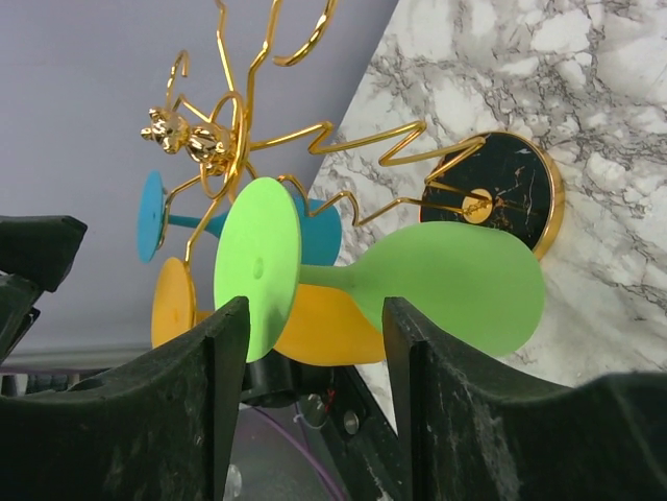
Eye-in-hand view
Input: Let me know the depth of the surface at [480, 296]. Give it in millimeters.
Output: 209 mm
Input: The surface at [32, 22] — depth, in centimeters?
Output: 44.4 cm
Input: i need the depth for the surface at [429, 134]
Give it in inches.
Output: 19.7 in
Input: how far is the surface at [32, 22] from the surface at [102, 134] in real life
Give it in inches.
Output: 5.4 in
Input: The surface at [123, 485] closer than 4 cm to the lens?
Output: no
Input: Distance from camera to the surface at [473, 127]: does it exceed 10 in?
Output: yes
